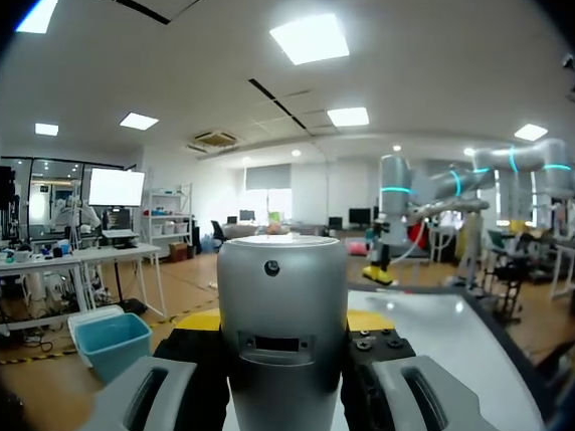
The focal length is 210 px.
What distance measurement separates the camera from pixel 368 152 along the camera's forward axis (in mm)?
4418

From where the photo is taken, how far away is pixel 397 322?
18.55 inches

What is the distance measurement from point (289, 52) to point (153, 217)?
3853 millimetres

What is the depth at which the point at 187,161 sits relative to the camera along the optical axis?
15.971ft

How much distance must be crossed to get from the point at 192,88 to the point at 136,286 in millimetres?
2846

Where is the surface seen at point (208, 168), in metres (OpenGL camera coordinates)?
(-2.135, 1.286, -5.402)

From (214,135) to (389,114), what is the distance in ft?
10.450

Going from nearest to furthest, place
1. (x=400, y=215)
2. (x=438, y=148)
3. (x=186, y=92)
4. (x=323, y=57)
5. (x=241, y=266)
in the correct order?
(x=241, y=266), (x=400, y=215), (x=323, y=57), (x=186, y=92), (x=438, y=148)

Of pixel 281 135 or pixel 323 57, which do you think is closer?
pixel 323 57

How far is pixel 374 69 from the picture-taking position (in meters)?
1.806

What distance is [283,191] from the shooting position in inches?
214.55

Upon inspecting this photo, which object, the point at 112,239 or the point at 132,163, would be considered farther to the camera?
the point at 132,163

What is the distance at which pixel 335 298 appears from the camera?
0.072 meters

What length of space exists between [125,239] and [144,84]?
1.896 metres

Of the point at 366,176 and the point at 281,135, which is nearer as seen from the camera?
the point at 281,135

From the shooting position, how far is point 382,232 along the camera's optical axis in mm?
608

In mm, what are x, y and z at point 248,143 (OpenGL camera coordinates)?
(-874, 1639, -4573)

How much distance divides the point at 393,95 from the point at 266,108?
6.064 ft

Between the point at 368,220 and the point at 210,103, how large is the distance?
12.585ft

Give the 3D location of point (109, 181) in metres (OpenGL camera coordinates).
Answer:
(-1.702, 0.336, -1.484)

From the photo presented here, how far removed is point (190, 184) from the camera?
4.725 meters

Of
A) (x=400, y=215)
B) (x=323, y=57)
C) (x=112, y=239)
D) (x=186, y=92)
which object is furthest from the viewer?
(x=186, y=92)

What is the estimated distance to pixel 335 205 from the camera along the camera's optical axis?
4.923 m
